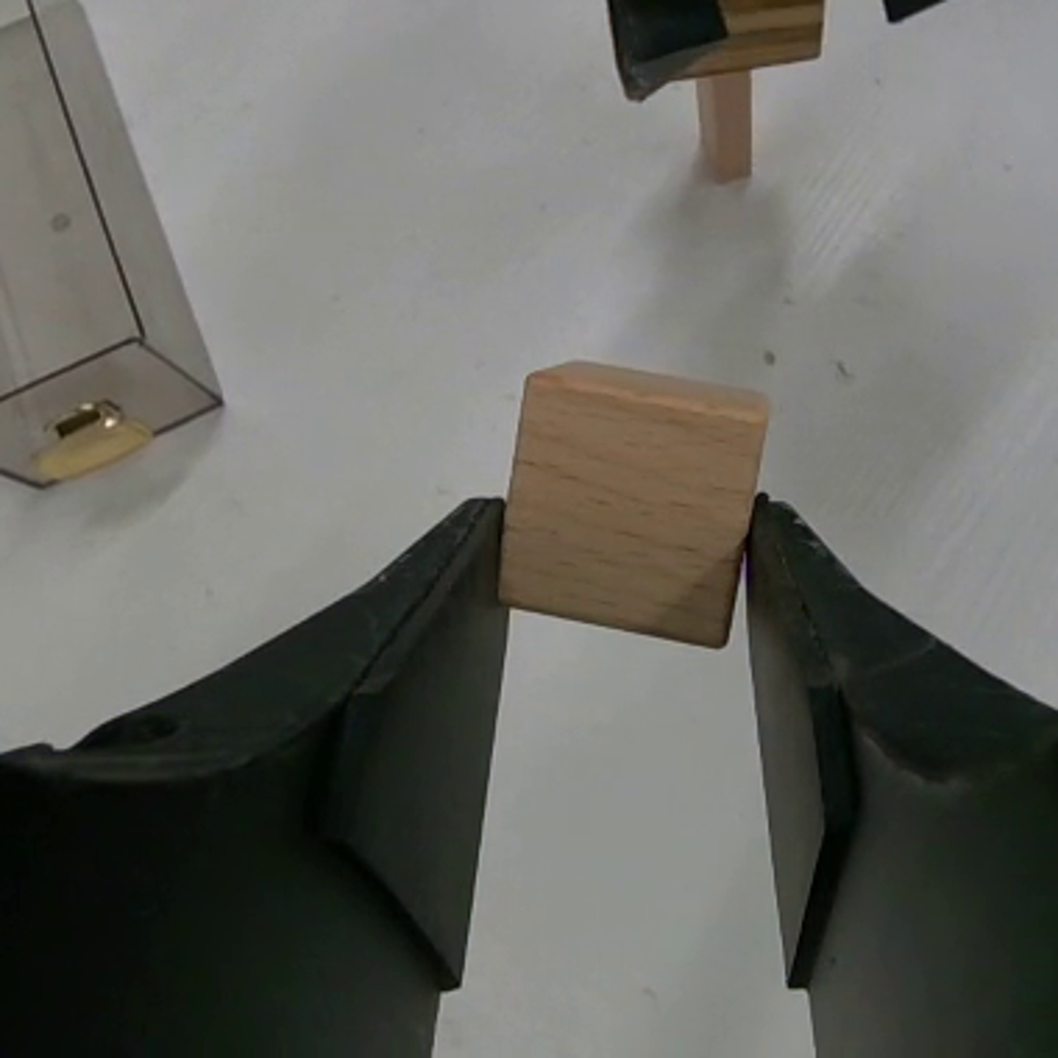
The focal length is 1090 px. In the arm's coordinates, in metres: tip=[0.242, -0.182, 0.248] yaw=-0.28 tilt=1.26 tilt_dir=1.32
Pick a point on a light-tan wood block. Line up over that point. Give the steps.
Light-tan wood block: at (772, 12)
Spot straight below the gripper: (622, 523)
Error right in the picture ~ 0.030 m
Error up in the picture ~ 0.201 m
Picture right, in the arm's axes = (cos(yaw), sin(yaw)) = (cos(-0.28), sin(-0.28)) = (0.961, -0.276)
Picture up, in the arm's axes = (-sin(yaw), cos(yaw)) = (0.276, 0.961)
Move = error right * picture right + error up * picture up = 0.030 * (0.961, -0.276) + 0.201 * (0.276, 0.961) = (0.084, 0.185) m
Target = tip + move = (0.242, -0.182) + (0.084, 0.185) = (0.326, 0.003) m
Distance to move = sqrt(0.084**2 + 0.185**2) = 0.203 m
Lined up before the move (within 0.02 m)? 0.203 >= 0.02, so no
